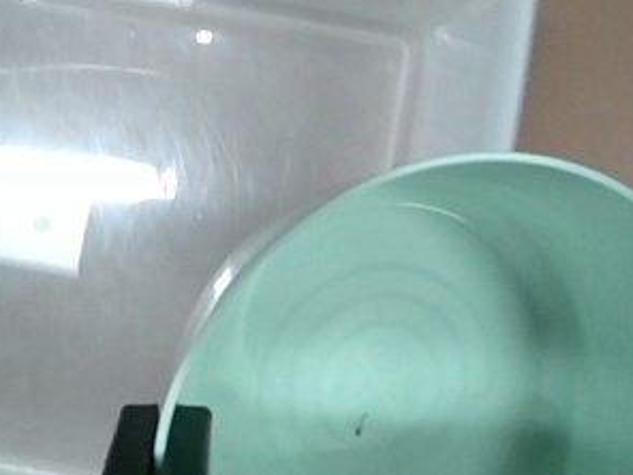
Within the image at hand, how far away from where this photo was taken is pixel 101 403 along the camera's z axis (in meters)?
0.353

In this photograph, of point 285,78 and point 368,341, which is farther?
point 285,78

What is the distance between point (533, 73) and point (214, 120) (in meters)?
0.141

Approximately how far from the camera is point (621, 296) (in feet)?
0.606

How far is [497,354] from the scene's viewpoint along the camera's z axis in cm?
20.8

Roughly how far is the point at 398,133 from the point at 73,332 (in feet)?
0.540

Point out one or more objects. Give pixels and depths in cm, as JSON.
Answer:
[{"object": "bowl", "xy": [486, 401], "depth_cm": 21.1}]

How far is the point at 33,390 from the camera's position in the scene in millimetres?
349

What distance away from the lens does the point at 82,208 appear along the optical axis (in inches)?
13.72

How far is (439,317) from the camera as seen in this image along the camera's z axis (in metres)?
0.204

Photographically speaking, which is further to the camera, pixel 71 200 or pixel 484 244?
pixel 71 200

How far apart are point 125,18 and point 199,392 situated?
0.210 m

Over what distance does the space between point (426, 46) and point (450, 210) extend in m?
0.180

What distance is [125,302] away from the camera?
1.157ft

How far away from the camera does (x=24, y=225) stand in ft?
1.134

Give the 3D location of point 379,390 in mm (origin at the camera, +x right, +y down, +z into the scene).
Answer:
(15, 37, 207)

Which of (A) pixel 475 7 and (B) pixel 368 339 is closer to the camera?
(B) pixel 368 339

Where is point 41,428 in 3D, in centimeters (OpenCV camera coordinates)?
(-11.8, 8.2, 35.0)
